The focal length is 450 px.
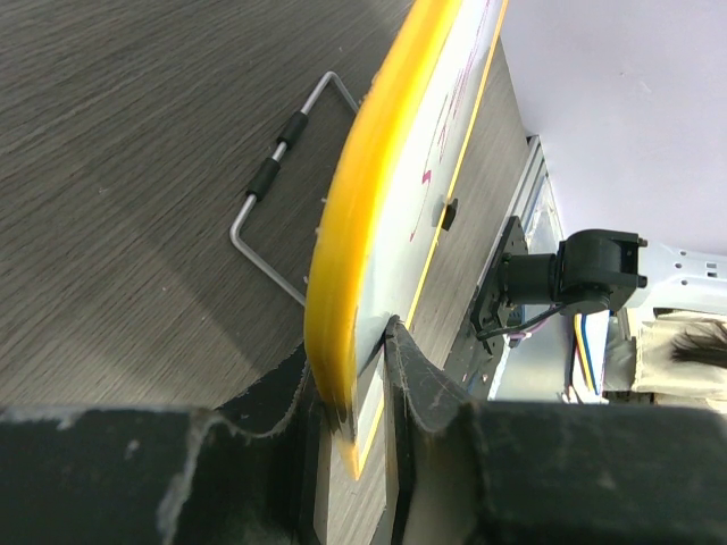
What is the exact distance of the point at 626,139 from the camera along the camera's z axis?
0.682 meters

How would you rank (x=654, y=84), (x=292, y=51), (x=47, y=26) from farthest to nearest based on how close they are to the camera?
(x=654, y=84) → (x=292, y=51) → (x=47, y=26)

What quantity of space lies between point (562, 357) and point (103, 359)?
2.666 feet

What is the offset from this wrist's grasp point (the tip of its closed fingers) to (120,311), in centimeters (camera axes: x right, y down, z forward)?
(-10.2, -0.2, 4.2)

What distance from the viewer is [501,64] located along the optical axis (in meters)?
0.615

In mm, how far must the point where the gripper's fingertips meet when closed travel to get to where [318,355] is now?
66

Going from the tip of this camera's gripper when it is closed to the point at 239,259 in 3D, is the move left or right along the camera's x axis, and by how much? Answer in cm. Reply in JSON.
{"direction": "left", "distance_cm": 6.5}

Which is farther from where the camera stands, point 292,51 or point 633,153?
point 633,153

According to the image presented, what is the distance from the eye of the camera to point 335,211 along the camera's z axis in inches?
2.91

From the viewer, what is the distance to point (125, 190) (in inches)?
7.65

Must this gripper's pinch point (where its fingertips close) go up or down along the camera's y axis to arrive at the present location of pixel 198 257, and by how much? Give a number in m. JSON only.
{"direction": "up", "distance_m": 0.027}

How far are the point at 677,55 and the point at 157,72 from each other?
0.653 m

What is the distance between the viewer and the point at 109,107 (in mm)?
190

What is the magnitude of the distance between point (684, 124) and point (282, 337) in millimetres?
676

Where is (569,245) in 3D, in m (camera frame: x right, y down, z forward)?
(0.228, -0.033, 0.494)

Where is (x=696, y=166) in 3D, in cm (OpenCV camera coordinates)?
(50.6, -16.6, 67.2)

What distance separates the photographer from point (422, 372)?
0.096 metres

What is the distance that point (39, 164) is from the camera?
0.168 meters

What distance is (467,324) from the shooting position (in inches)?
19.19

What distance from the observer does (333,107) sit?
0.313 m

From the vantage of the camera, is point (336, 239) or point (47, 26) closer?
point (336, 239)

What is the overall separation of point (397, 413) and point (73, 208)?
168 millimetres

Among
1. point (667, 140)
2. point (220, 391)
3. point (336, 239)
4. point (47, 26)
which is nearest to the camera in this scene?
point (336, 239)

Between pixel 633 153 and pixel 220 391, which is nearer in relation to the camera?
pixel 220 391

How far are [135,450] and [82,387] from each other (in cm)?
17.9

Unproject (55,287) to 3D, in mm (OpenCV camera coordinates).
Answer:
(-120, 5, 172)

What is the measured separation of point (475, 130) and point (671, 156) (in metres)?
0.370
